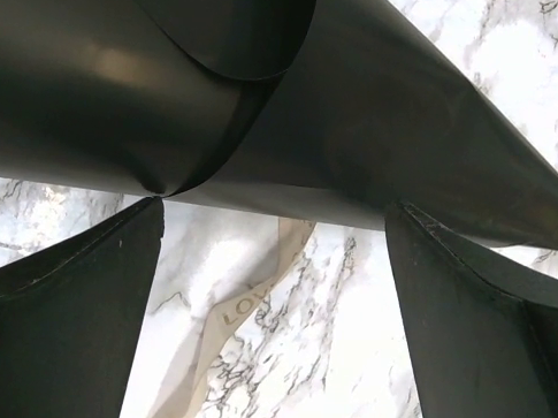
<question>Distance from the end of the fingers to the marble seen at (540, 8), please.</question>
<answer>200 millimetres</answer>
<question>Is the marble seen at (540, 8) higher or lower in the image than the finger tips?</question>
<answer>higher</answer>
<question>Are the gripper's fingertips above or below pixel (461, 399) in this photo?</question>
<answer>above</answer>
